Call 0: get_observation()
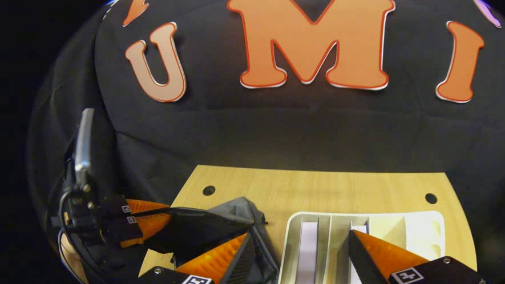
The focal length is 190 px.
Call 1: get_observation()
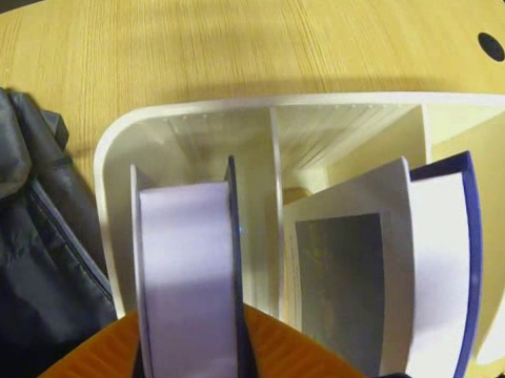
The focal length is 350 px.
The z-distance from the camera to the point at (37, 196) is 259 millimetres.
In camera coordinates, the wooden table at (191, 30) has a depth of 343 millimetres.
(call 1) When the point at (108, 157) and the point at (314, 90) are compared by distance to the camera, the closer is the point at (108, 157).
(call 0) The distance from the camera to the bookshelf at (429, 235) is 180 millimetres.
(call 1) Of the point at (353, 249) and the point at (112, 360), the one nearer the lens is the point at (112, 360).
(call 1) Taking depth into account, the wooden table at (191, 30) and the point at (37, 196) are 265 millimetres apart.
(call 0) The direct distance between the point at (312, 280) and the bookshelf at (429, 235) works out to 266 millimetres.
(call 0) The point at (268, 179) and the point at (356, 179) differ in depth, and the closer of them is the point at (356, 179).
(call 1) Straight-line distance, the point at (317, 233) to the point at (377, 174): 97 millimetres.
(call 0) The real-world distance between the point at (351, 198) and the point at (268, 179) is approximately 310 millimetres.
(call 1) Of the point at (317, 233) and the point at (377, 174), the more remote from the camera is the point at (317, 233).
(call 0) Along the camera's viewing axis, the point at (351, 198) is 495 millimetres out.
